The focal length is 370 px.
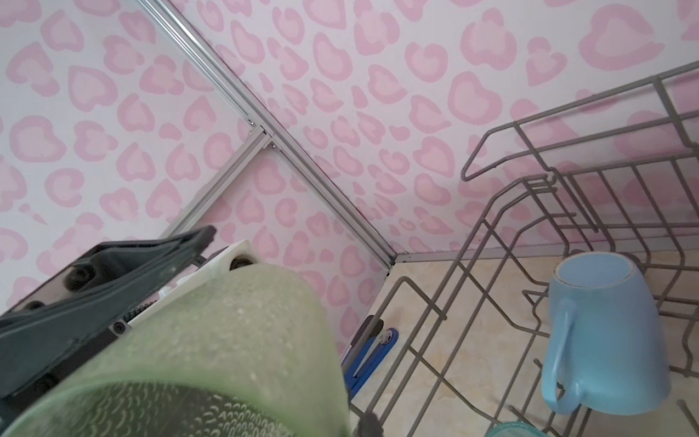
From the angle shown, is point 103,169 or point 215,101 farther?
point 215,101

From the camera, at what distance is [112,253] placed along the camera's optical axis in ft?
0.503

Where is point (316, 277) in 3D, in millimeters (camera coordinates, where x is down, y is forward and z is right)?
(124, 808, -73)

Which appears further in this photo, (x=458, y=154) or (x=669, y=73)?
(x=458, y=154)

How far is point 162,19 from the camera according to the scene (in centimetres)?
67.0

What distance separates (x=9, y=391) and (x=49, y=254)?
0.574m

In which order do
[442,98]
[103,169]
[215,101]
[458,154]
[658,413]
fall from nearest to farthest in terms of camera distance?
[658,413], [442,98], [458,154], [103,169], [215,101]

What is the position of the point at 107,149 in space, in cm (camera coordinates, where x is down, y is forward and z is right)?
(-10.8, 62.0, -41.2)

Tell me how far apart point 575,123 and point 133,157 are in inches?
26.48

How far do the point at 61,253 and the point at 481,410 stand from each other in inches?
25.81

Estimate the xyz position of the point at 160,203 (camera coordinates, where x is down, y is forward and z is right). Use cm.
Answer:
(-2.4, 65.4, -34.0)

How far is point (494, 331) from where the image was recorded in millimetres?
521

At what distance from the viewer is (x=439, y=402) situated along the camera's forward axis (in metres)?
0.505

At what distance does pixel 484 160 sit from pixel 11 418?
542 millimetres

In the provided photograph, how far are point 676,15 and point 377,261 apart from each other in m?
0.668

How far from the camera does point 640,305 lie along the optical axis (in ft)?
0.917

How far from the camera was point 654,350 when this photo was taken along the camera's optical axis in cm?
28.3

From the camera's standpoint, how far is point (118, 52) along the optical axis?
0.643 meters

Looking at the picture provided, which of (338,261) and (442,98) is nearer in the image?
(442,98)

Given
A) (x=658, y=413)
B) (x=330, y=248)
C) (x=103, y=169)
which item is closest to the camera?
(x=658, y=413)

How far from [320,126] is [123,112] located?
13.61 inches

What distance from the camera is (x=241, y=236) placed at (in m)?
0.729

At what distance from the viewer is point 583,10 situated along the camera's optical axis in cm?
35.3
